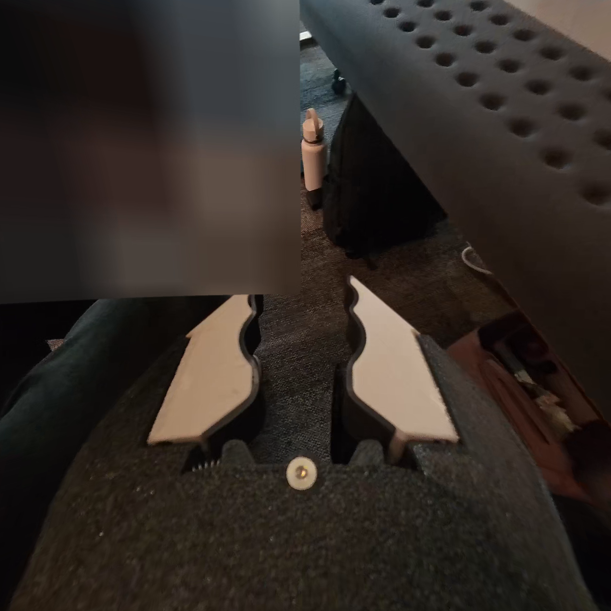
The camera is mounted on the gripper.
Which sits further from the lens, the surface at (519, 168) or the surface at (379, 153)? surface at (379, 153)
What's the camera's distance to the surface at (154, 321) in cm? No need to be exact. 31
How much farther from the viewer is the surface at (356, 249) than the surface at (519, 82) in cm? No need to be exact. 76
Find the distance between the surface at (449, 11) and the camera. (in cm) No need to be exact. 16
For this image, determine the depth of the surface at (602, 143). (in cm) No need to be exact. 11
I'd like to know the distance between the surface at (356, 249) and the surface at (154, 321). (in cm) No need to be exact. 71
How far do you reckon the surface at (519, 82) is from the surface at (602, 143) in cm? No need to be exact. 5
